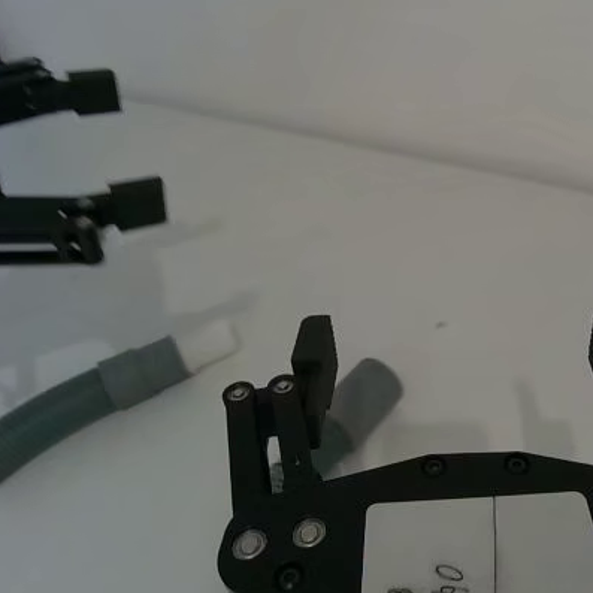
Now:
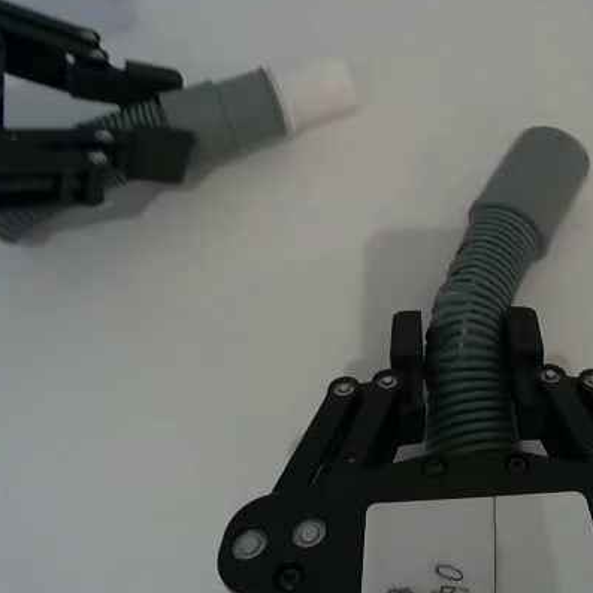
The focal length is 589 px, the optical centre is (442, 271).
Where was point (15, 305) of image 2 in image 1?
out of view
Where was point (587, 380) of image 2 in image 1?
on the gripper
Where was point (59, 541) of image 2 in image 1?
out of view
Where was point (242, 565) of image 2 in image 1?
on the gripper
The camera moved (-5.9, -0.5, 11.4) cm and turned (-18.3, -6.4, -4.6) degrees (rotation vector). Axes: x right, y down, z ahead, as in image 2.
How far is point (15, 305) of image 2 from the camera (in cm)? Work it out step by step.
Same point in image 1: out of view, so can't triangulate
Depth ≈ 17.7 cm
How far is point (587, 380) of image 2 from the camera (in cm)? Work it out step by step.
Same point in image 1: it moves with the camera, so can't triangulate
Depth ≈ 14.7 cm
